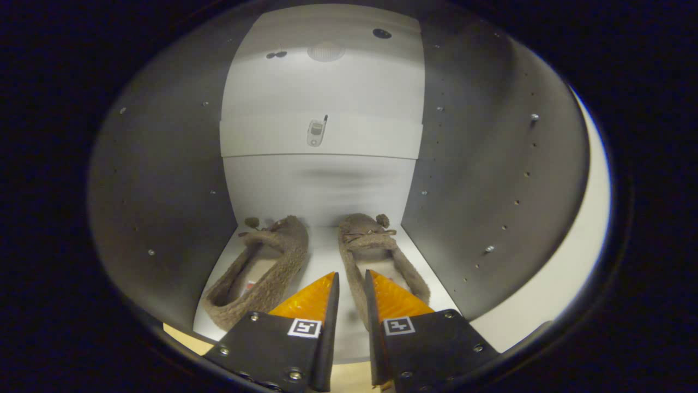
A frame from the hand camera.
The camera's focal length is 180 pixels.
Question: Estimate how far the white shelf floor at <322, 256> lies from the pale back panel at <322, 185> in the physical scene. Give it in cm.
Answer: 13.4 centimetres

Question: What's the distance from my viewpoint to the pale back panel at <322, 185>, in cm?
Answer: 29.9 centimetres

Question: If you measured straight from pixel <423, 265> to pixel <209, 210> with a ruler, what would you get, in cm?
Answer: 35.1 centimetres

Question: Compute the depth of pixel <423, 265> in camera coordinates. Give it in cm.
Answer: 25.4 centimetres

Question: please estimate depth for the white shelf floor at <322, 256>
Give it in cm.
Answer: 27.0 centimetres

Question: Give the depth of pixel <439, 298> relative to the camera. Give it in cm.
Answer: 18.9 centimetres

